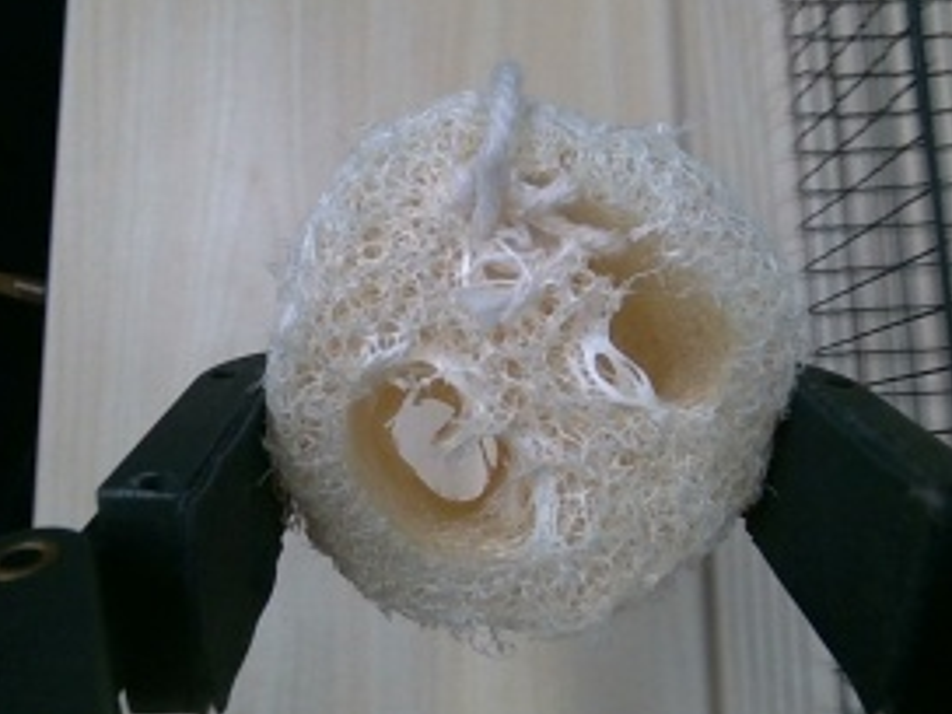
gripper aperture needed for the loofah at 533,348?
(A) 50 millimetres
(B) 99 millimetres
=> A
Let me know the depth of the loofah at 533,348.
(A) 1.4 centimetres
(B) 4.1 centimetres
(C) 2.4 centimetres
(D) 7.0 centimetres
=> D
